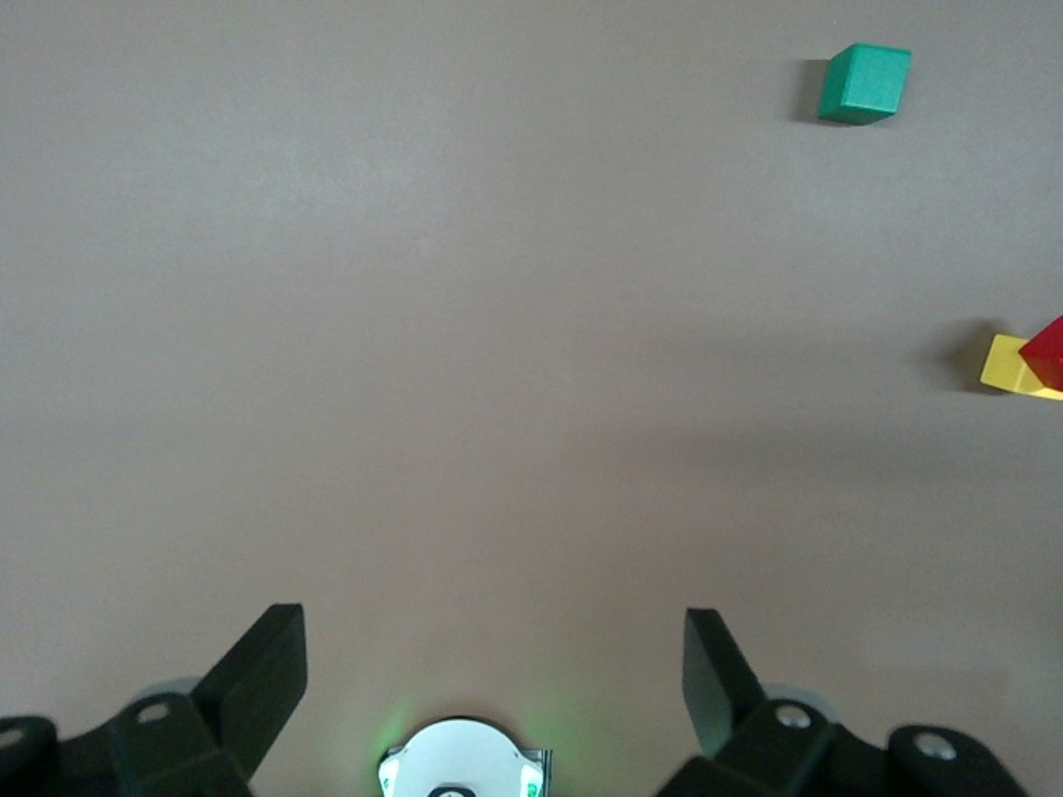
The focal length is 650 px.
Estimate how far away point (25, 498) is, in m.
0.670
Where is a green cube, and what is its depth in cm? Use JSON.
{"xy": [862, 83], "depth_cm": 53.8}
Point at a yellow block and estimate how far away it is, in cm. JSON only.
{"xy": [1014, 367], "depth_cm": 60.5}
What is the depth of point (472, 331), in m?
0.628
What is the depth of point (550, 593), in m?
0.692
